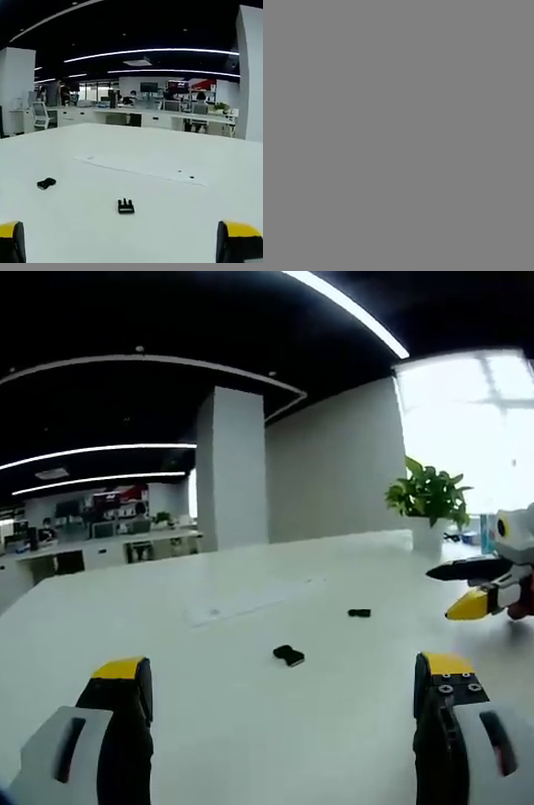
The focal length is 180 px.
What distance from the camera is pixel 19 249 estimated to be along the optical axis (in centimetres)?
6.8

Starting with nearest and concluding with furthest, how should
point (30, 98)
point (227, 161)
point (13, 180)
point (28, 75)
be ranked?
1. point (13, 180)
2. point (227, 161)
3. point (30, 98)
4. point (28, 75)

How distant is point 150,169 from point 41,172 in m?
0.215

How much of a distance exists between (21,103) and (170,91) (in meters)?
3.848

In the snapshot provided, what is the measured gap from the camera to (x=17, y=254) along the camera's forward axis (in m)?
0.062

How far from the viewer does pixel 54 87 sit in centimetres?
407.8

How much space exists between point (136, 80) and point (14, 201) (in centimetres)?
473.2

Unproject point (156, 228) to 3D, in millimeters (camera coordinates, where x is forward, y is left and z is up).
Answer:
(172, -29, -105)

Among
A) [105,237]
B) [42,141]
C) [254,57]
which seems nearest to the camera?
[105,237]

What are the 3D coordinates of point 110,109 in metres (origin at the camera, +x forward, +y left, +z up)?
(2.811, 0.325, 0.358)

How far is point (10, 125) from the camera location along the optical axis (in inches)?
151.17

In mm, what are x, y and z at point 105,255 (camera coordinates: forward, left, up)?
(130, 22, -111)

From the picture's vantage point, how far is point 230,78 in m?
4.564

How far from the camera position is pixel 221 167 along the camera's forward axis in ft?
1.195

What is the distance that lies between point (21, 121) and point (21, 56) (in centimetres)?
186.2

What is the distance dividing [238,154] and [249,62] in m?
1.849

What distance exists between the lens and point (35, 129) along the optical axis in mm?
3296

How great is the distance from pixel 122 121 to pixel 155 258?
3.061 m

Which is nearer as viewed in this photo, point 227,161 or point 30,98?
point 227,161

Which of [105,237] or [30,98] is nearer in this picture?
[105,237]

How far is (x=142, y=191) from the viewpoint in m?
0.258

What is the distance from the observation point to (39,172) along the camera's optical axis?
0.995 ft

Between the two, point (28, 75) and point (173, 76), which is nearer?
point (28, 75)
